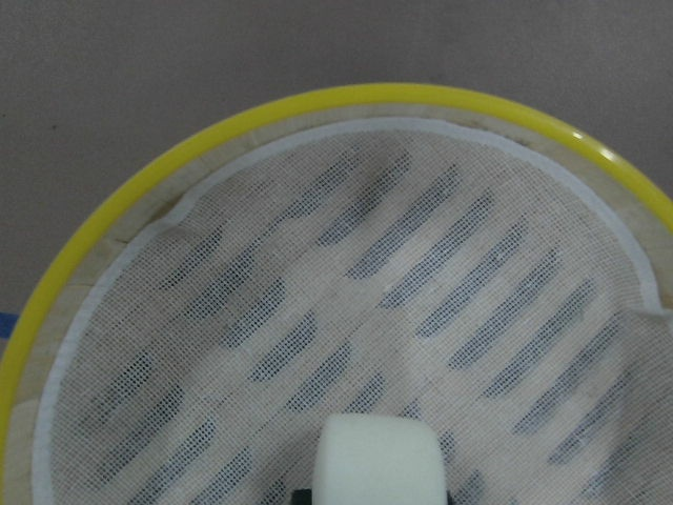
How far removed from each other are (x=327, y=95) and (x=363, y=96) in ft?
0.033

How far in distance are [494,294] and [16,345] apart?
0.147 m

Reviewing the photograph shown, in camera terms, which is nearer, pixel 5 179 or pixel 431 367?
pixel 431 367

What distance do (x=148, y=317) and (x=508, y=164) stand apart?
0.129m

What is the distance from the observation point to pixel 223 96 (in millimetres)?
200

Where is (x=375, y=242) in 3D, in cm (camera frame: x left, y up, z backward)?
(-1.4, 0.4, -17.0)

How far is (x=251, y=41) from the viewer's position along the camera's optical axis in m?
0.202

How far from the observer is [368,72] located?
20.4cm

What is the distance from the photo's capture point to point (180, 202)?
15.3 cm

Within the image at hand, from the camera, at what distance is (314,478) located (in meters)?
0.122

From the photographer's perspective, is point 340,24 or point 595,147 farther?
point 340,24

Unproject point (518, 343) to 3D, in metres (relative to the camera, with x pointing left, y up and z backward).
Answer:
(-0.064, -0.031, -0.170)

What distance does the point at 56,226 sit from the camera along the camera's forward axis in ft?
0.634

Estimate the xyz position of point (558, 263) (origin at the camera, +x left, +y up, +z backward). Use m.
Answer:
(-0.078, -0.003, -0.170)

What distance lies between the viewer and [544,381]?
6.67 inches

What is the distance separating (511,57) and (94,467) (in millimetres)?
221

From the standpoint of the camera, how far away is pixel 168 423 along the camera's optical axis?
16.1cm

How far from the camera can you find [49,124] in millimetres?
196

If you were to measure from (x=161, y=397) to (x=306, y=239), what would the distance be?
7.1 centimetres

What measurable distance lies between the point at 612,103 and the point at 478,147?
3.63 inches

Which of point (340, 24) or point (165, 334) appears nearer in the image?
point (165, 334)

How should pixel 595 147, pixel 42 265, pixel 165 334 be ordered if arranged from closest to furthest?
pixel 595 147 → pixel 165 334 → pixel 42 265

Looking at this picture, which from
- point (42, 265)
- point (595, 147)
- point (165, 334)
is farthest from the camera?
point (42, 265)
